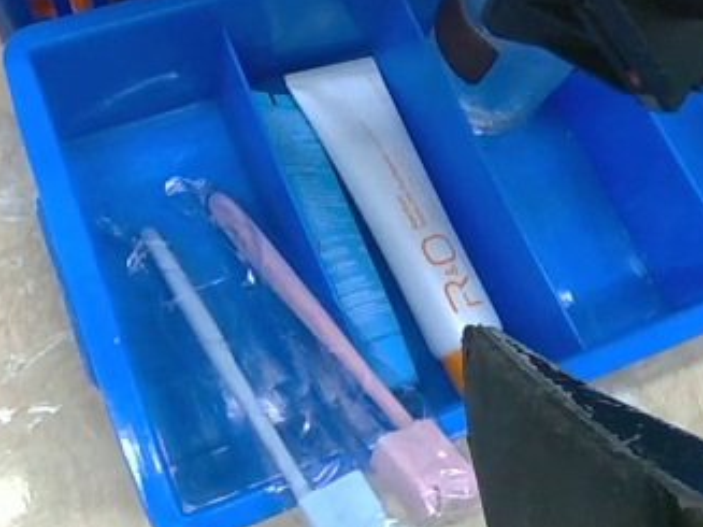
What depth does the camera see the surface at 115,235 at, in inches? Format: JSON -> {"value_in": 14.3}
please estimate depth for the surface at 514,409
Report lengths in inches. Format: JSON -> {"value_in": 4.8}
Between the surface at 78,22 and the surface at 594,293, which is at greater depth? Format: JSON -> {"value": "surface at 594,293"}
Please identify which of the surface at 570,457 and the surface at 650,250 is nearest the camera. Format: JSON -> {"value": "surface at 570,457"}
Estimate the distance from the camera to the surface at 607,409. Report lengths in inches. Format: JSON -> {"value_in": 4.2}
